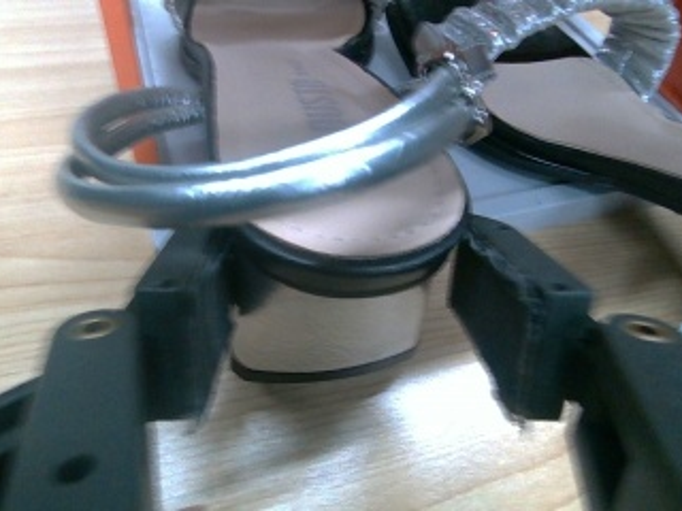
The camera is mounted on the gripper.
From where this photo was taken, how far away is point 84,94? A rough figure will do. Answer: Around 187 mm.
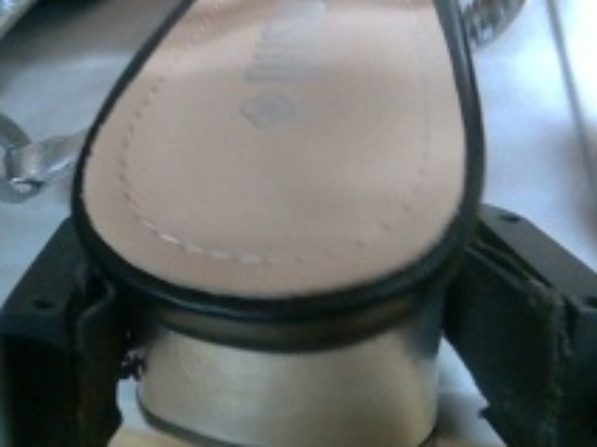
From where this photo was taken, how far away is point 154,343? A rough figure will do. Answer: Around 75 mm.
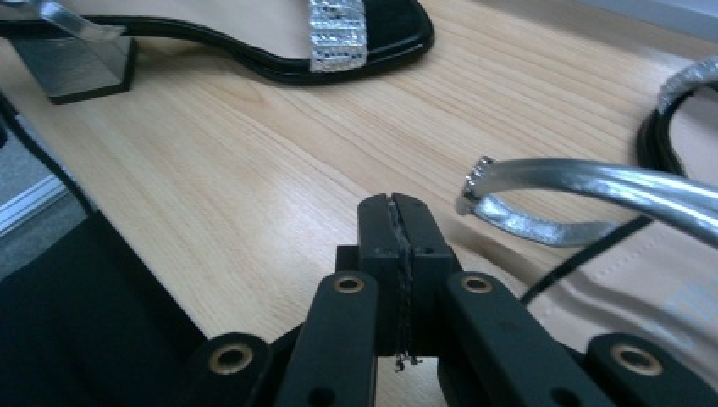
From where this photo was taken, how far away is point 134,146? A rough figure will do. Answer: Around 198 mm.
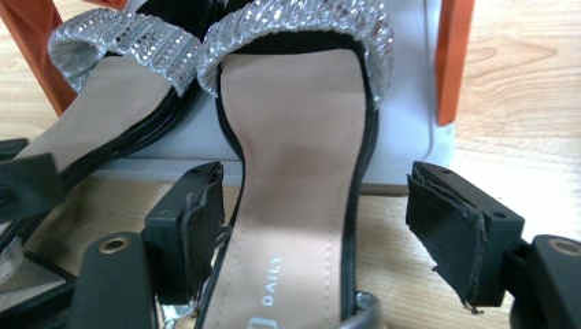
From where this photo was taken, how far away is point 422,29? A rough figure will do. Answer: Around 163 mm.
